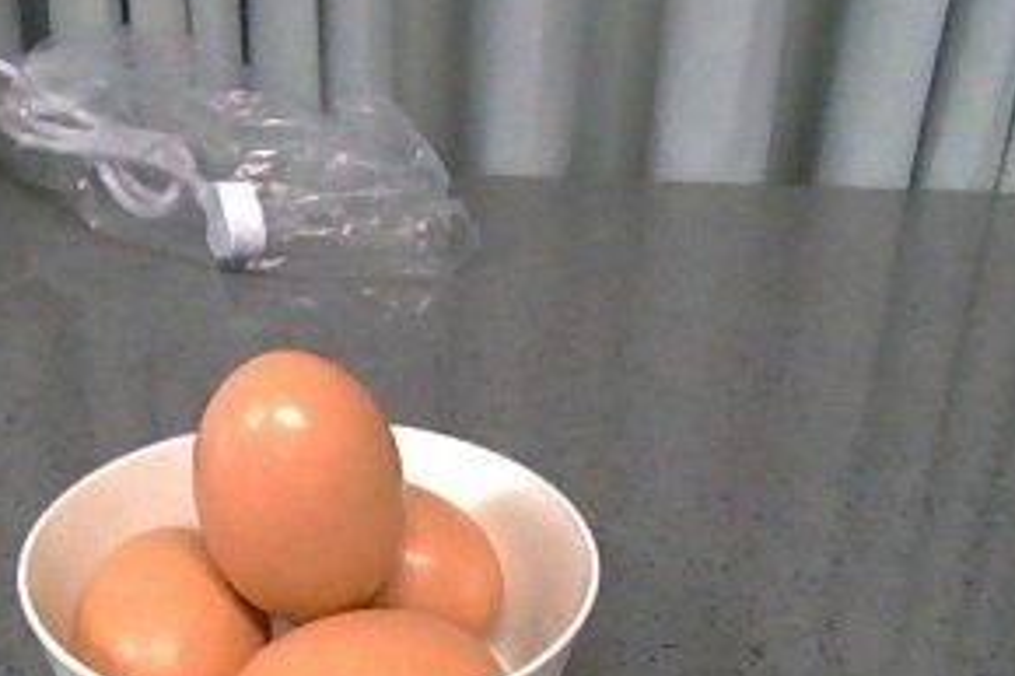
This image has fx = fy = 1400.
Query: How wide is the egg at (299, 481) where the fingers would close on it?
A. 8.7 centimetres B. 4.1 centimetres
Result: B
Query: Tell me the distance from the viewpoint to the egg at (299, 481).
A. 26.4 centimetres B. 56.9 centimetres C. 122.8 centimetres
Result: A
